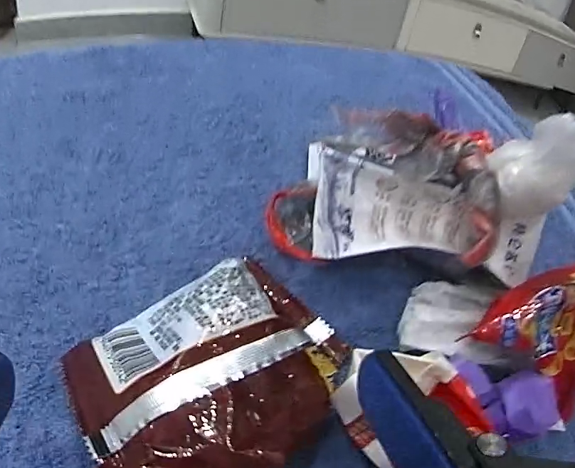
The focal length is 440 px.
- which is deeper the dark red wrapper at [200, 407] or the spot at pixel [312, 95]
A: the dark red wrapper at [200, 407]
B: the spot at pixel [312, 95]
- B
- Of the spot at pixel [183, 376] and the blue rug at [50, 191], which lies nearer to the camera?
A: the blue rug at [50, 191]
B: the spot at pixel [183, 376]
- B
- The spot at pixel [251, 358] — depth?
A: 21.4 cm
B: 15.2 cm
- B
